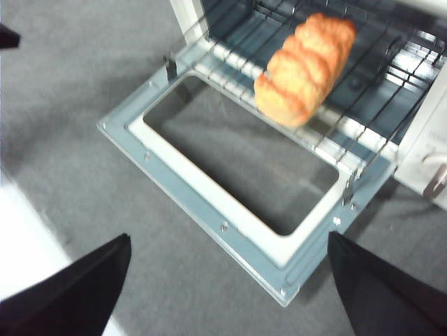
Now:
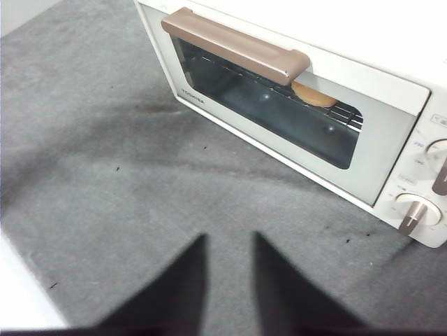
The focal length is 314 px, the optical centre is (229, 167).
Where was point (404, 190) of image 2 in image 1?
[433, 150]
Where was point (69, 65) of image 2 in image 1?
[77, 15]
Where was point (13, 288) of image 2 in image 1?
[30, 242]
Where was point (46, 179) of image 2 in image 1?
[58, 135]
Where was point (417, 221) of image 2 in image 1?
[443, 186]
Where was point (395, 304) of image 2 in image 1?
[413, 270]
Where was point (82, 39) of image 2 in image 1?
out of view
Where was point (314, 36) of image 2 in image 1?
out of view
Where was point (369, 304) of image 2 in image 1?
hidden
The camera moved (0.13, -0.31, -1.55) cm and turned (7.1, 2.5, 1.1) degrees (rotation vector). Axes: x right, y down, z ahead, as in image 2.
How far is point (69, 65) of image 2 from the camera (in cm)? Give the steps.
Same point in image 1: (77, 15)
Lens distortion: small
With the camera's turn undone = (77, 15) rotated by (-7.1, -2.5, -1.1) degrees = (65, 61)
Parallax in x = 65 - 69 = -4 px, too small to triangulate
Depth ~ 59.3 cm
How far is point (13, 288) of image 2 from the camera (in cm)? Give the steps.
Same point in image 1: (30, 242)
Lens distortion: small
With the camera's turn undone = (30, 242) rotated by (-7.1, -2.5, -1.1) degrees = (4, 292)
Parallax in x = 4 - 13 = -9 px, too small to triangulate
Depth ~ 37.0 cm
